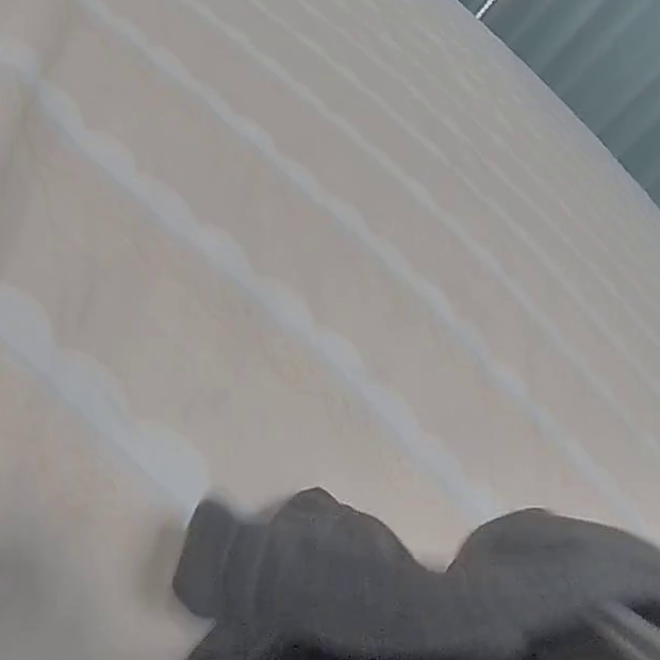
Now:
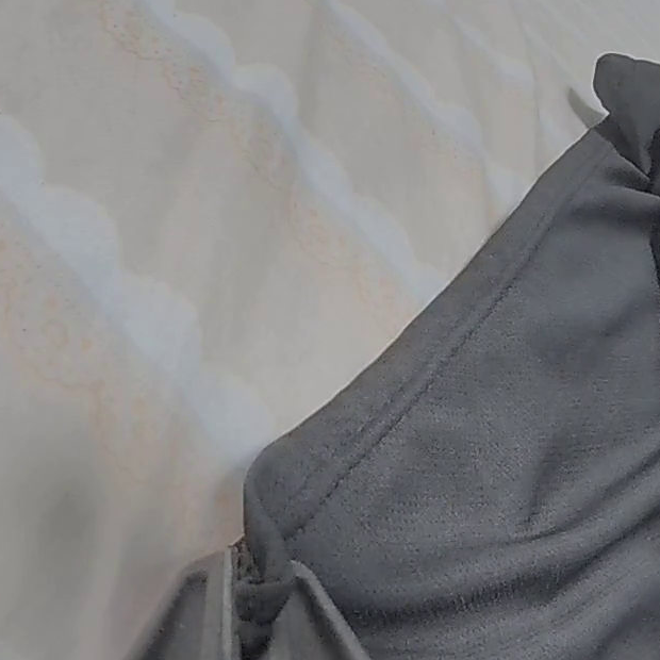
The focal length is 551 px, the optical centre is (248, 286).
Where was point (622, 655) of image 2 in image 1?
out of view
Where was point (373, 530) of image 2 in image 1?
out of view
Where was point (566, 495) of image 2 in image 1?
out of view
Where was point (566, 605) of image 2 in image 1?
out of view
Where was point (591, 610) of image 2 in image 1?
out of view
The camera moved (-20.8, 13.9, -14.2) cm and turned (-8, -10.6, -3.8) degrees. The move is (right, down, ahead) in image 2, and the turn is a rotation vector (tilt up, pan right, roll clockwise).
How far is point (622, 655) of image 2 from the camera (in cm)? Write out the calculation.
Same point in image 1: out of view, so can't triangulate
Depth by eye ≈ 12.5 cm
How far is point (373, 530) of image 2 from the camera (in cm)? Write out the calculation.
Same point in image 1: out of view, so can't triangulate
Depth by eye ≈ 11.5 cm
